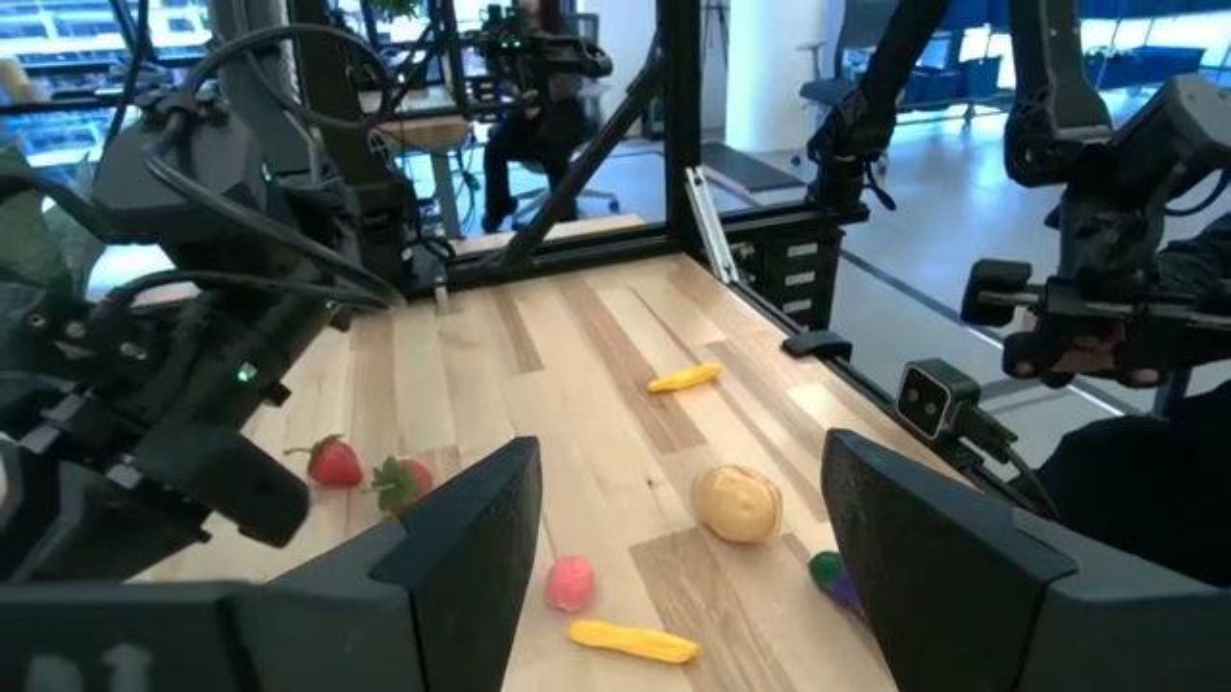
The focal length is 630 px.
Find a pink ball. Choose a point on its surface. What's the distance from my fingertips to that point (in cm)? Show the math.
Where the fingertips would meet: pixel (679, 461), depth ≈ 11.0 cm
Pink ball: pixel (570, 577), depth ≈ 33.8 cm
Forward = object depth − fingertip depth = 33.8 − 11.0 = 22.8 cm
Right of the fingertips ≈ -3.8 cm
Down from the fingertips ≈ 10.3 cm
Distance = √(forward² + right² + down²) = √(22.8² + (-3.8)² + 10.3²) = 25.3 cm
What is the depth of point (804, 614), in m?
0.333
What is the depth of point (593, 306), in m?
0.680
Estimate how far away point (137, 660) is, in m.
0.036
